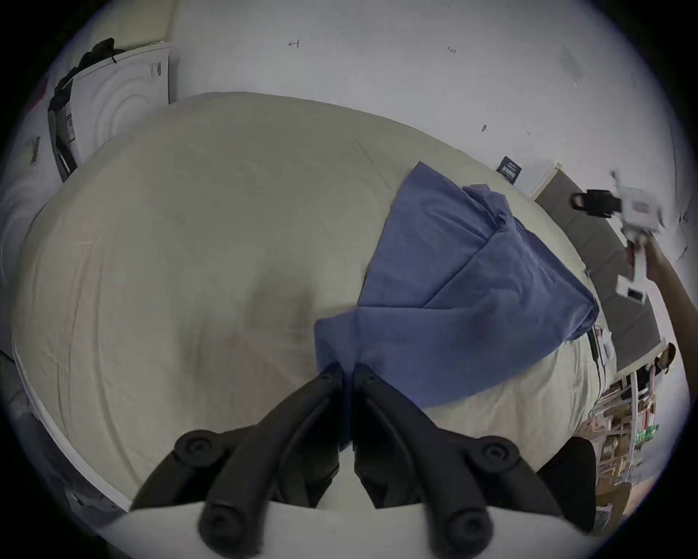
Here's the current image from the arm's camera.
What's the distance between the point at (341,222) and the point at (312,419), in centimetres? Use a full sentence.
=> The straight-line distance between the point at (341,222) and the point at (312,419) is 18.5 cm.
Tell me the distance from the viewpoint to the point at (246,174). I need it in centimetres. Use a full sentence.
=> Looking through the camera, the point at (246,174) is about 21.9 cm away.
What distance separates the point at (318,120) from the point at (509,167), in centimetres? Use a full sentence.
=> A string stretched from the point at (318,120) to the point at (509,167) would measure 114.0 cm.
What's the front-to-back distance from the point at (312,419) to the point at (318,120), relative to the camera, in centimetres? Use a full sentence.
=> The depth offset of the point at (318,120) relative to the point at (312,419) is 35.9 cm.
How far is the point at (246,174) located from the point at (381,183), in centimetres? Use a full sentence.
=> Going straight from the point at (246,174) to the point at (381,183) covers 18.9 cm.
what is distance of the point at (404,262) to the camera
I need it in centimetres. Use a full sentence.
=> The point at (404,262) lies at roughly 21.0 cm from the camera.
